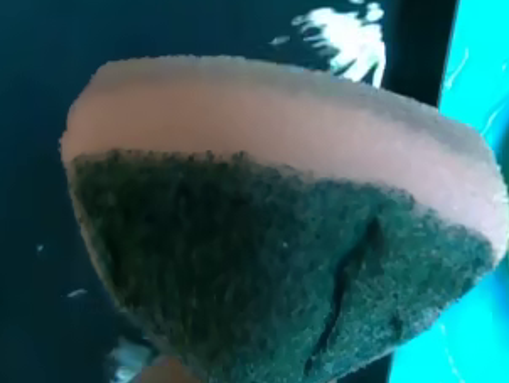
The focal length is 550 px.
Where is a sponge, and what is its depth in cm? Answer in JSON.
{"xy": [292, 201], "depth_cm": 5.8}
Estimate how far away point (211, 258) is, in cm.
6.3
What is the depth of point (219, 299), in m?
0.07
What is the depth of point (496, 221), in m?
0.07
